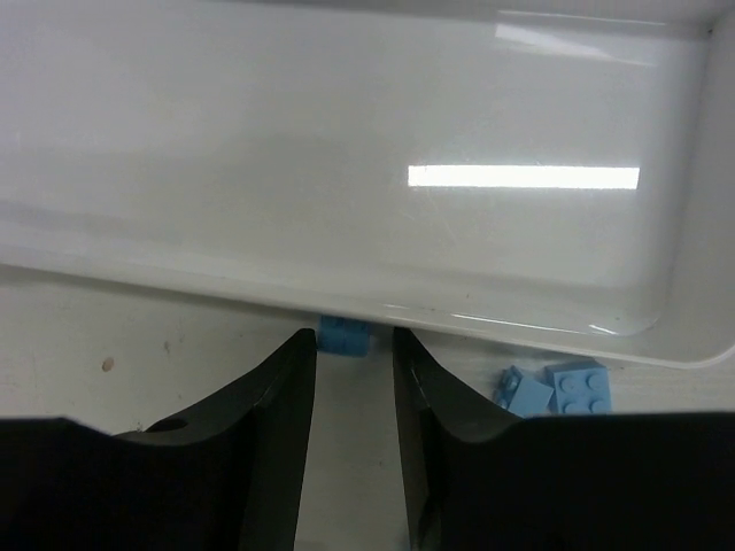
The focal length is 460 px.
> To slide the blue brick near (580, 383) toward the centre of the photo, which side of it should I push, right or left?
right
> If the image were cropped to keep only x < width / 2, would the blue brick near (580, 383) be cut out?
yes
